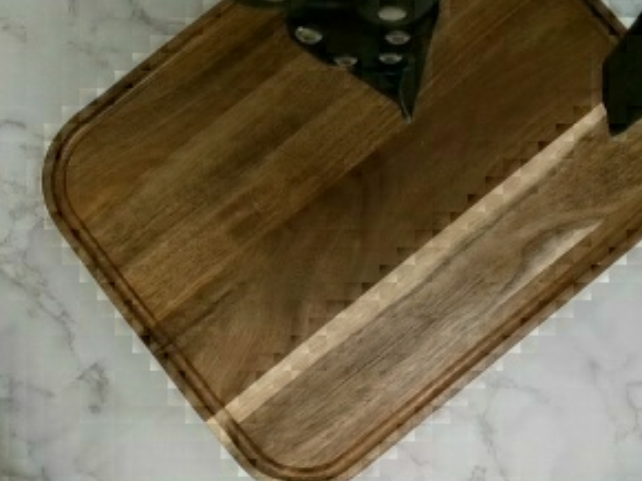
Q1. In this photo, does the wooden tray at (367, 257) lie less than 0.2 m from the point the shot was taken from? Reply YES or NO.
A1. NO

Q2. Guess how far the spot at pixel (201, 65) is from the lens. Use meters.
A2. 0.493 m

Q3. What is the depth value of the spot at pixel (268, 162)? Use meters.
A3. 0.476 m

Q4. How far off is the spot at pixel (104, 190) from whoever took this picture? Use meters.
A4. 0.488 m

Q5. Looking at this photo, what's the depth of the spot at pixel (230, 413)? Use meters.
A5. 0.458 m

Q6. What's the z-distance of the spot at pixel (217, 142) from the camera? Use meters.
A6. 0.483 m

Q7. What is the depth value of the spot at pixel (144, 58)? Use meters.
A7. 0.503 m

